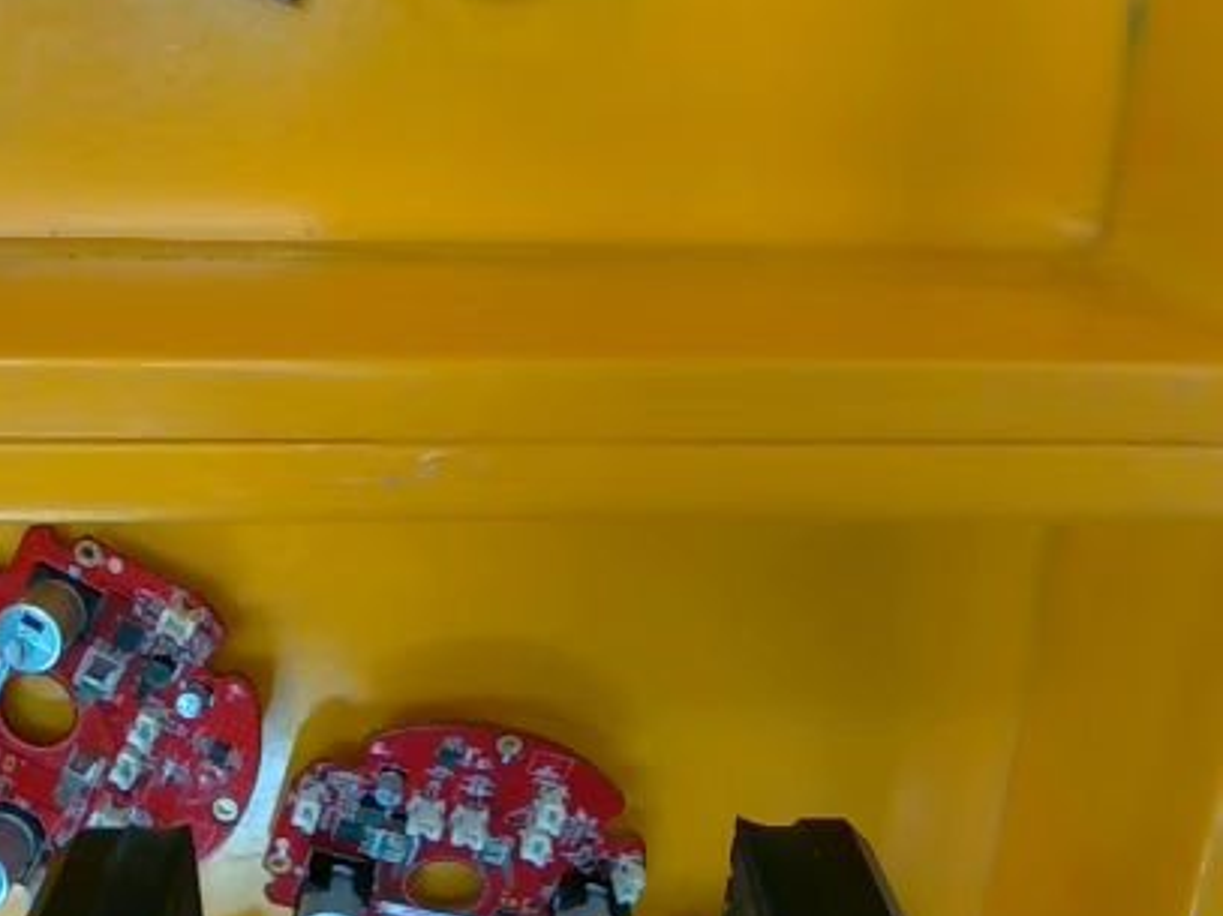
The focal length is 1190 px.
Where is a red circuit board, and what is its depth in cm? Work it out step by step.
Location: (518, 818)
Edges: (268, 852), (644, 852)
Size in the image = 644 - 268 = 376 px
Actual size ≈ 9.3 cm
Distance from the camera = focal length · actual size / size in the image = 1190 · 9.3 / 376 = 29.4 cm
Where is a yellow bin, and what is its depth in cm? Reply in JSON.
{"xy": [848, 316], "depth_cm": 22.6}
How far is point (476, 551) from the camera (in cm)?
27.9
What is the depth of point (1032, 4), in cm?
25.2
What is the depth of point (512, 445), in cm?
20.4
